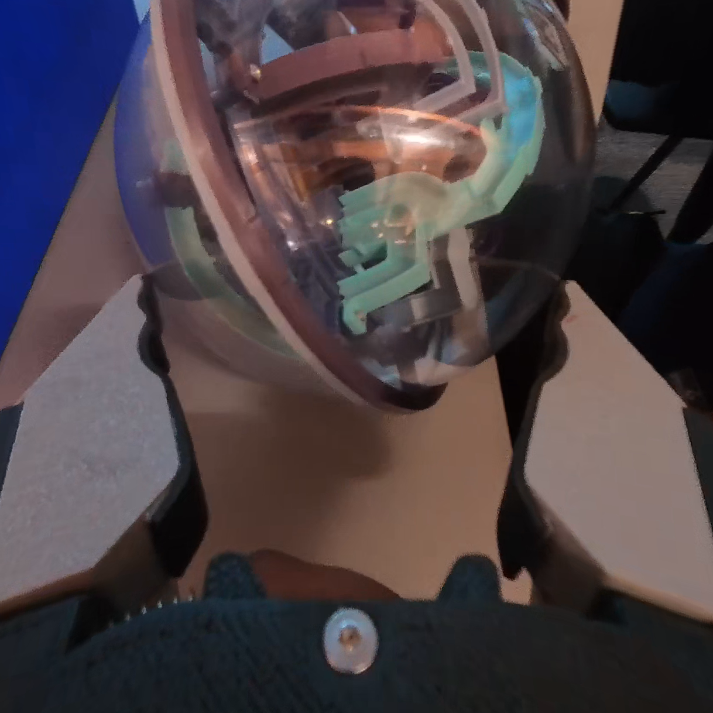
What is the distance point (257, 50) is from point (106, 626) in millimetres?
108

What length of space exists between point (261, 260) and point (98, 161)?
0.793 ft

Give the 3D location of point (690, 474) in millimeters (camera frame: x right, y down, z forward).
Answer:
(51, 17, 74)

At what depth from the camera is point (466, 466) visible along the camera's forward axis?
21.1cm

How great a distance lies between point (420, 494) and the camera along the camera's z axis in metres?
0.21

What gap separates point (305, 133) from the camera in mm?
97

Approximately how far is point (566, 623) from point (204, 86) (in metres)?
0.11

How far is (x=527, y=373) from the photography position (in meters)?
0.40

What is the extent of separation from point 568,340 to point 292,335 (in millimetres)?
58

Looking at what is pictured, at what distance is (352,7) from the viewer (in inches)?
4.05

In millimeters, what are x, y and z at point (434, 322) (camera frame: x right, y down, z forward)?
(18, -9, 109)

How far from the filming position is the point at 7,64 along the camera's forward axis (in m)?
0.19

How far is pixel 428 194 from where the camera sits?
102mm

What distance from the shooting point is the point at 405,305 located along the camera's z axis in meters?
0.10

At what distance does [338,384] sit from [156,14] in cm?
8.7

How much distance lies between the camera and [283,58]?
98 mm

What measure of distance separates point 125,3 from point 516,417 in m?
0.41

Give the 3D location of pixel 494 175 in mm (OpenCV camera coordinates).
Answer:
(33, -43, 106)
